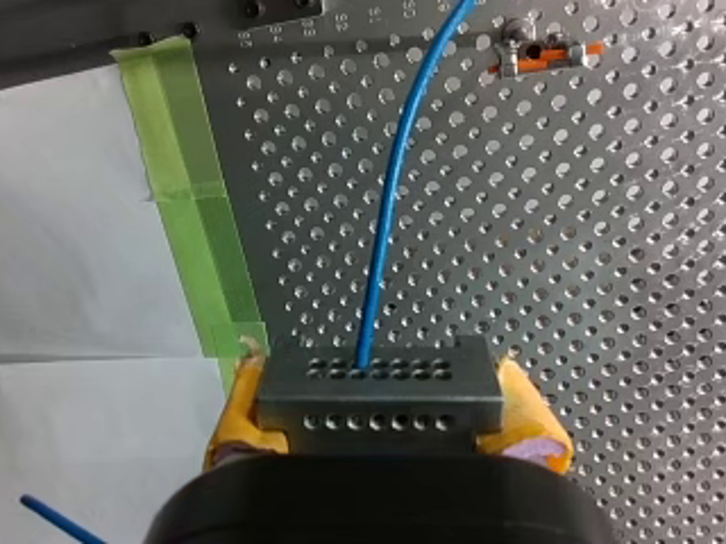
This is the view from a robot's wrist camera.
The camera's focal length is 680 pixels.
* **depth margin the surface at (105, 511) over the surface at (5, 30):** 146 millimeters
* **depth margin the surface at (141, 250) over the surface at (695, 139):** 78 millimeters
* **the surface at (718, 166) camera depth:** 406 millimeters
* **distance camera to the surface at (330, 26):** 407 millimeters
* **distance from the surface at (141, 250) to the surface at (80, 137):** 84 millimeters
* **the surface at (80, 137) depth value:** 456 millimeters
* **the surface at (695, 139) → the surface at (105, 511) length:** 537 millimeters
